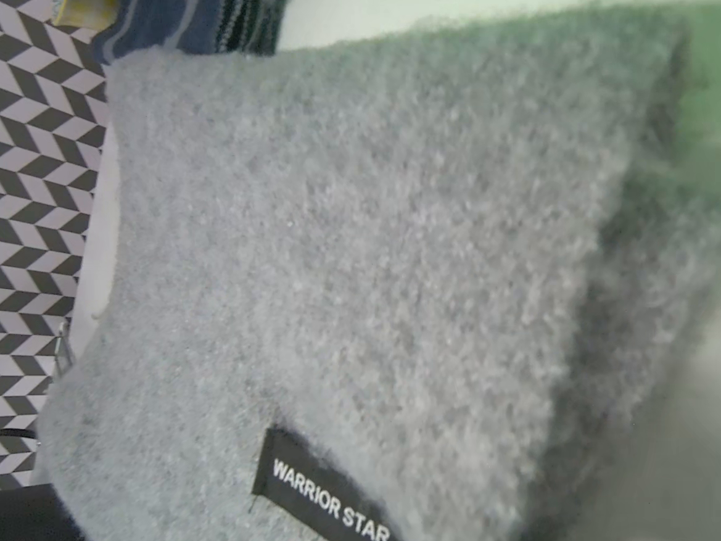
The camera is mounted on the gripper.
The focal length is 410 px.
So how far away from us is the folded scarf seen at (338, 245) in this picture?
~96 millimeters
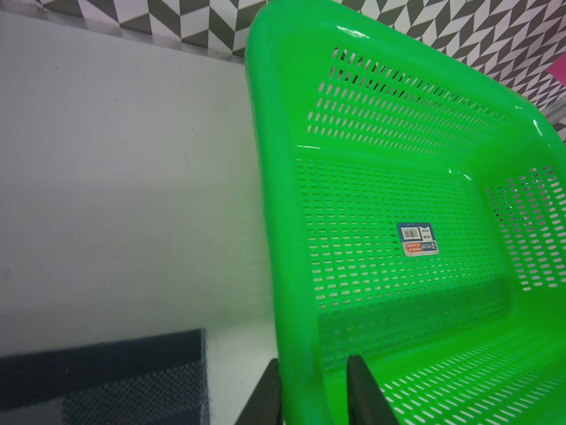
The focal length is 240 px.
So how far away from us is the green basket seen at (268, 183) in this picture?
~101 millimeters
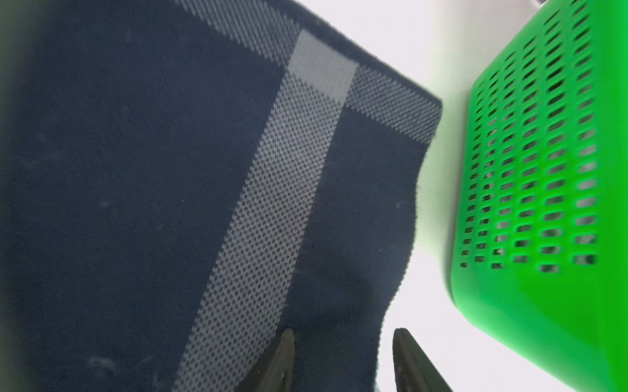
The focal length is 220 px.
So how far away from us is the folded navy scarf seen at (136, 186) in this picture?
~91 millimeters
